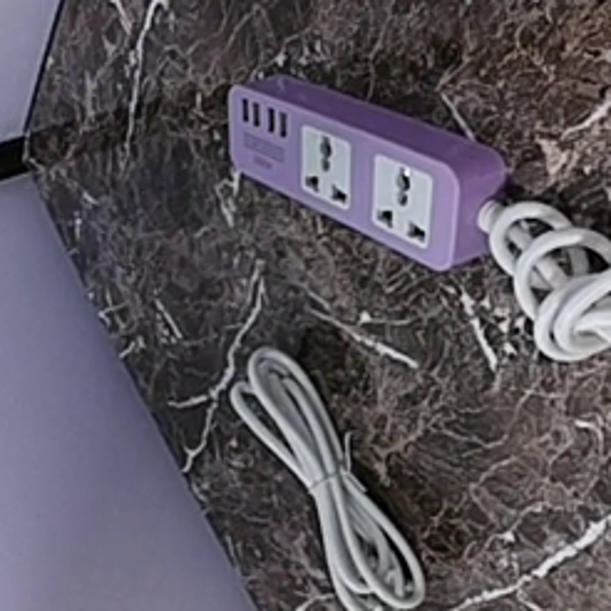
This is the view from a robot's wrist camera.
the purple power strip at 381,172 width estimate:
0.056m
